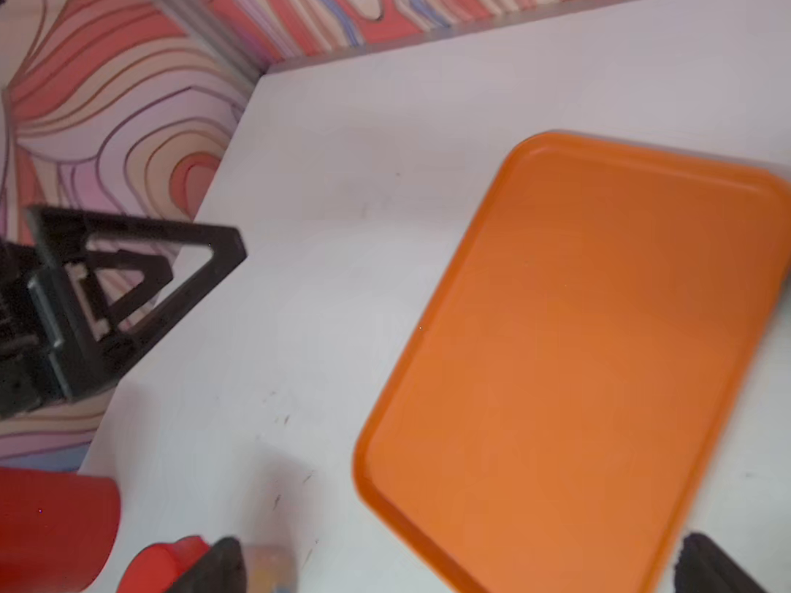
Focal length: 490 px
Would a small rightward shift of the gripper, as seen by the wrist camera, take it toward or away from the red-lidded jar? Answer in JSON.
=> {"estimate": "away from"}
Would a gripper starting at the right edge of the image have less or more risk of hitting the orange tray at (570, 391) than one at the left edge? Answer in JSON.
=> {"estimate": "more"}
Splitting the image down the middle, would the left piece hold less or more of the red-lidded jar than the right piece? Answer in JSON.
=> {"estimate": "more"}
